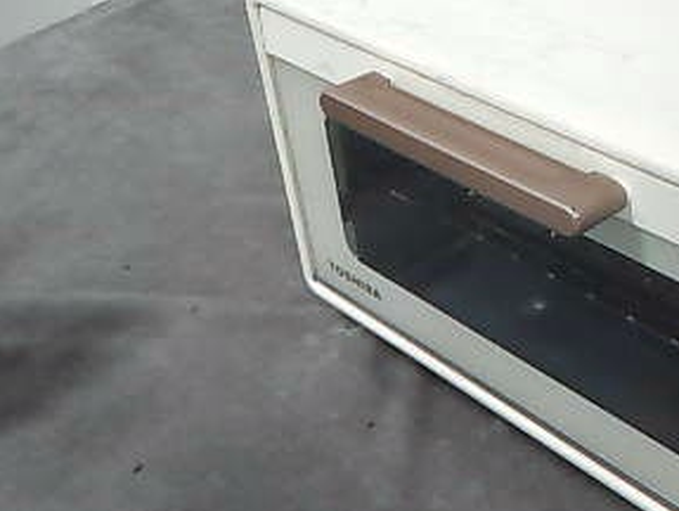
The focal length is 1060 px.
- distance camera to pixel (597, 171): 367mm
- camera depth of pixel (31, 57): 913mm
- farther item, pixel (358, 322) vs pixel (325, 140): Pixel (358, 322)
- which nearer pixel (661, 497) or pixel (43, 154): Pixel (661, 497)
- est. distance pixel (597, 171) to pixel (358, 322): 258mm
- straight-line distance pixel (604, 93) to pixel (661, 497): 178mm
